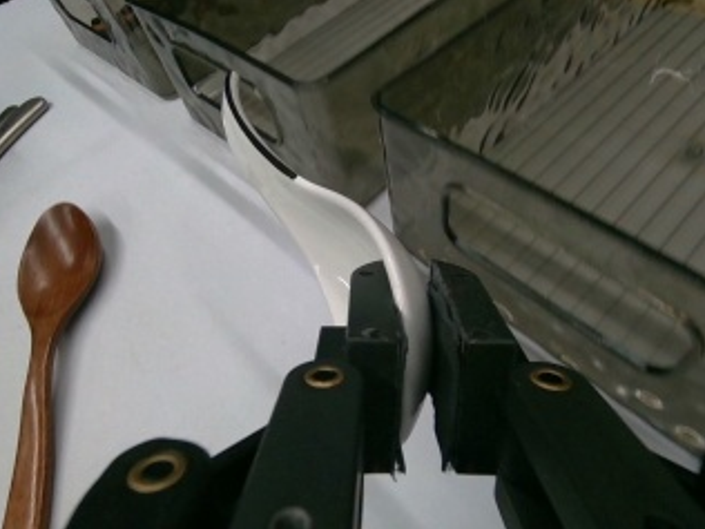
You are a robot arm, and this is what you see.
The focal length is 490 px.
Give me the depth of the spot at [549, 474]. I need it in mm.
54
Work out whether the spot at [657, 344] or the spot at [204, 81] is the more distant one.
spot at [204, 81]
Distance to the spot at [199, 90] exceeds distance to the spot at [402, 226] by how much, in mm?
62
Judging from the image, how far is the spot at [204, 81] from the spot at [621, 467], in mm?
266
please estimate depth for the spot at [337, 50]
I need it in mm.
325
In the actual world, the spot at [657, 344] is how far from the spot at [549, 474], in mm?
148
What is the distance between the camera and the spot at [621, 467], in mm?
52
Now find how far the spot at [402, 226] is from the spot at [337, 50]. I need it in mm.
179
